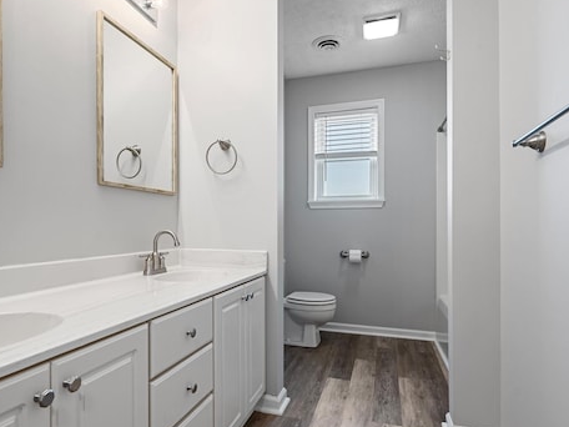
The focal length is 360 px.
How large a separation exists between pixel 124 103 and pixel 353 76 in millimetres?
2500

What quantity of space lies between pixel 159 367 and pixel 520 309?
1.37 metres

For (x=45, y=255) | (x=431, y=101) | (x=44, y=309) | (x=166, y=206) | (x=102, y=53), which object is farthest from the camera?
(x=431, y=101)

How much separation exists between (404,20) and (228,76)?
1513 millimetres

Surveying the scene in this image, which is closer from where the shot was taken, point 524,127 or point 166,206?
point 524,127

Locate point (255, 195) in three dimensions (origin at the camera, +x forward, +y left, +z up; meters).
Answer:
(2.07, 0.17, 0.10)

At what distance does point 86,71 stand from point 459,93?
66.5 inches

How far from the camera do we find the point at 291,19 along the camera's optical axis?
2803mm

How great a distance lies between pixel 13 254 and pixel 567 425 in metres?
1.84

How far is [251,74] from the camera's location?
2114 mm

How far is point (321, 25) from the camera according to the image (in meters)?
2.88

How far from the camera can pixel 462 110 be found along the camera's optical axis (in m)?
1.80

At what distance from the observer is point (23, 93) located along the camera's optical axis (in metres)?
1.27

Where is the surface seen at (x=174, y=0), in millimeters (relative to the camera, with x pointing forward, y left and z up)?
(2259, 673, 1273)

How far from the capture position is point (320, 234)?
3.62m

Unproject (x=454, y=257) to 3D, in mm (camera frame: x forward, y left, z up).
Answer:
(1769, -802, -216)

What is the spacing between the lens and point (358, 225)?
354 centimetres

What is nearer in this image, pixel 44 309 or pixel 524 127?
pixel 44 309

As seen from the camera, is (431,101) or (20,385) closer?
(20,385)

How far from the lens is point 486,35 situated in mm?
1804

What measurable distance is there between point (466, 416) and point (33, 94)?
230 centimetres

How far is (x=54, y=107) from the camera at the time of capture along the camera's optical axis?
1.40m

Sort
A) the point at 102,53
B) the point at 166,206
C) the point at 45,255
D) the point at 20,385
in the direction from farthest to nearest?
the point at 166,206
the point at 102,53
the point at 45,255
the point at 20,385
